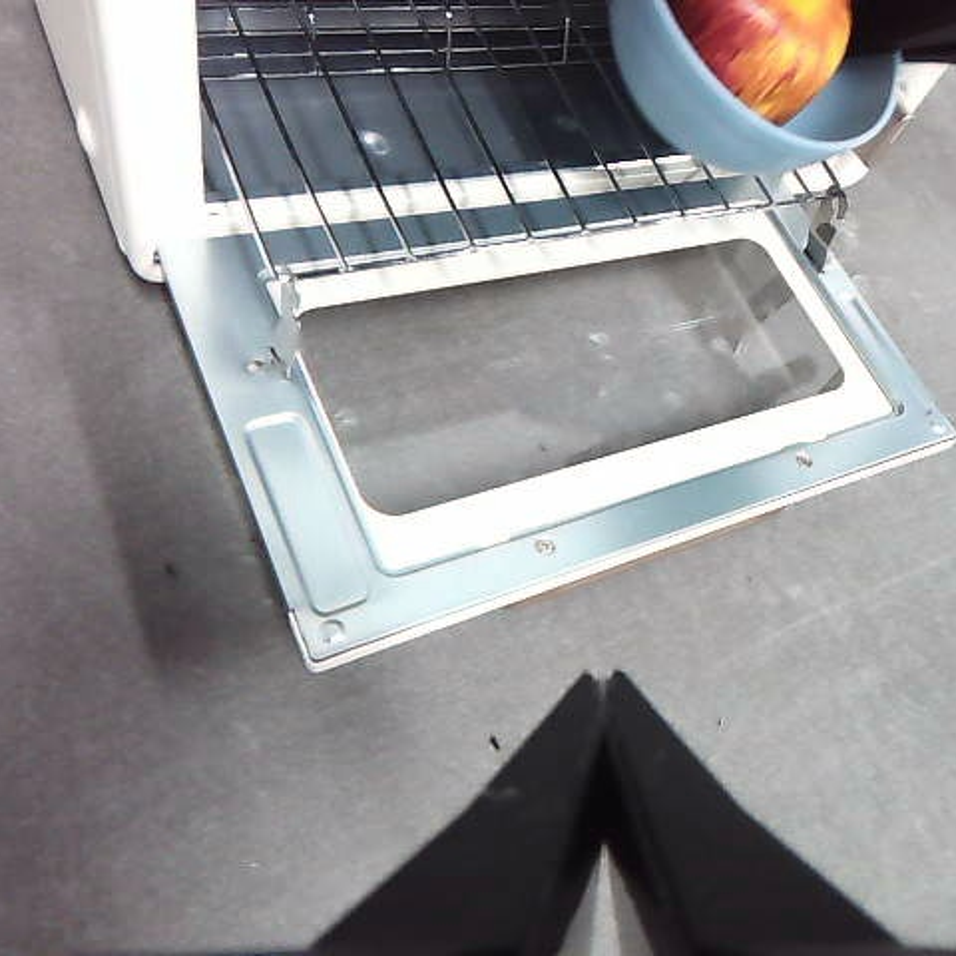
Lining up with the bowl located at 684,100 — what's the left/right and up/down move for the gripper?
a: 2.9 cm left, 8.5 cm up b: 2.9 cm right, 8.5 cm up c: 2.9 cm left, 8.5 cm down d: 2.9 cm right, 8.5 cm down
b
Q: Based on the wrist camera image, which vertical direction must the end effector shift to point directly at the apple located at 773,50?
a: up b: down
a
Estimate the camera's range to the bowl located at 684,100.
a: 51.2 cm b: 33.7 cm
b
